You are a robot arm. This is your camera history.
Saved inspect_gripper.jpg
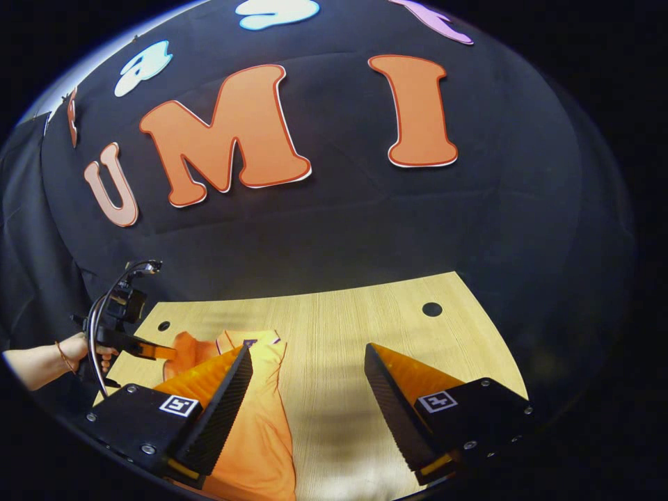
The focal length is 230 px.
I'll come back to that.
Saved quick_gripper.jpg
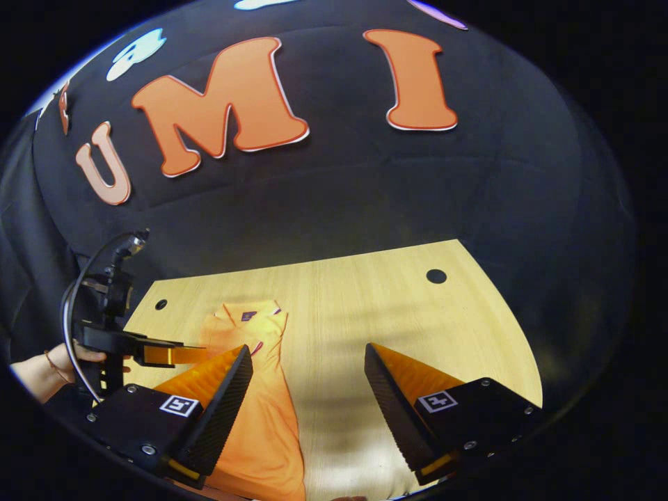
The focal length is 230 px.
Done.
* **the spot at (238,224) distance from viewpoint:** 53.1cm
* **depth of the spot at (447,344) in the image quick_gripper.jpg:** 34.4cm
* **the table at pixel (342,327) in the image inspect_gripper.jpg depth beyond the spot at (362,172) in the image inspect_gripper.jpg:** 9.4cm
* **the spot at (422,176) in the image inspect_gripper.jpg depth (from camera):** 41.9cm
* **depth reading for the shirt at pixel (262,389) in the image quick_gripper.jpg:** 31.3cm
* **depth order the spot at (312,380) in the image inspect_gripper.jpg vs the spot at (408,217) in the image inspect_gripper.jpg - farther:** the spot at (408,217) in the image inspect_gripper.jpg
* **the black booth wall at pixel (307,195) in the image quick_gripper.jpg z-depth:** 48.2cm
